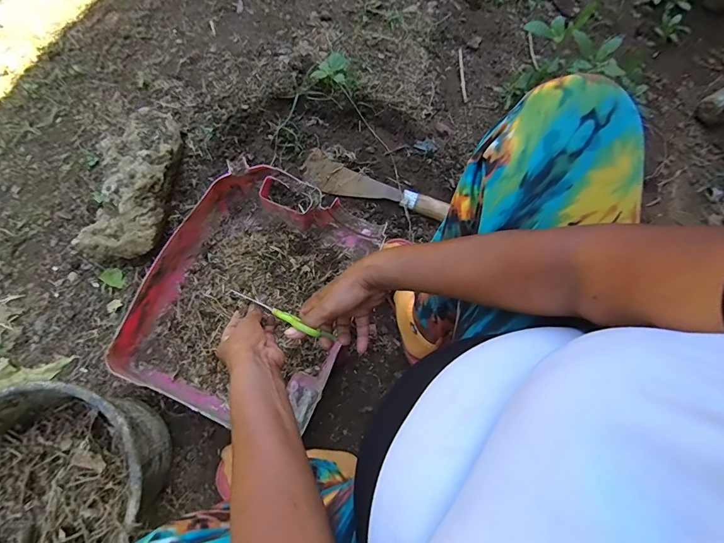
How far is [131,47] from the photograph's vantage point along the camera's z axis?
0.88 metres

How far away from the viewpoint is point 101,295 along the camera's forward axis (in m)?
0.74

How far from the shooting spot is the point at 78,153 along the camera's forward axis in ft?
2.68

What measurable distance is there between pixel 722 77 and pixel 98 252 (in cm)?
128.9

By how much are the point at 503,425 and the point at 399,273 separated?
0.21m

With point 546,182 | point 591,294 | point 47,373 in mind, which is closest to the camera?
point 591,294

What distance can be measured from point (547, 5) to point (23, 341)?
1354 millimetres

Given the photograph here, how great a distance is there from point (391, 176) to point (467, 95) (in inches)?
10.80

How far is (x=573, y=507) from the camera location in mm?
180

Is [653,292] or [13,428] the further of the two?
[13,428]

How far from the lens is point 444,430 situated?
29.4cm

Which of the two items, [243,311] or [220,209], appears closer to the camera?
[243,311]

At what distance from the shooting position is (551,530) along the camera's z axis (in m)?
0.18

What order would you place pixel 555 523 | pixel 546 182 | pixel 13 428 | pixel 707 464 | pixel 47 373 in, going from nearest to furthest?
pixel 707 464 → pixel 555 523 → pixel 546 182 → pixel 13 428 → pixel 47 373

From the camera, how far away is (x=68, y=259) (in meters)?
0.76

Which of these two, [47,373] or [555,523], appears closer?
[555,523]

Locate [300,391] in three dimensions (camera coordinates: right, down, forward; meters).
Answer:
(-0.105, 0.204, 0.643)

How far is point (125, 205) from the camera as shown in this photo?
688 mm

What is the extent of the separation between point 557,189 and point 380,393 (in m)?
0.48

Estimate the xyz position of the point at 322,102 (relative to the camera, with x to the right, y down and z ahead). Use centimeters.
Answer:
(-8.5, -35.8, 80.6)

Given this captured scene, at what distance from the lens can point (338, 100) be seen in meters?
0.81

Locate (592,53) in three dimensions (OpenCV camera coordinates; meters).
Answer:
(0.426, -0.402, 0.702)

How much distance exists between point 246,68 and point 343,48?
0.739 feet
